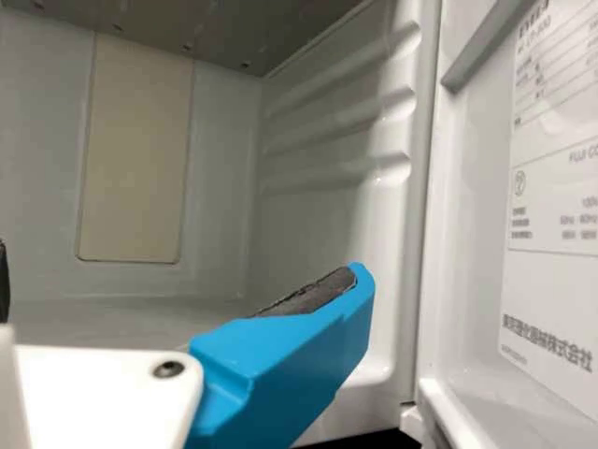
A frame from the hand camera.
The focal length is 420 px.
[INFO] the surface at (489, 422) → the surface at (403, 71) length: 21.1 cm
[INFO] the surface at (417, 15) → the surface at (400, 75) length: 3.7 cm
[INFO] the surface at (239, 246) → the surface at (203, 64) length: 20.7 cm
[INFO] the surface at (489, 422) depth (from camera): 16.6 cm
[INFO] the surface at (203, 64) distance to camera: 46.3 cm
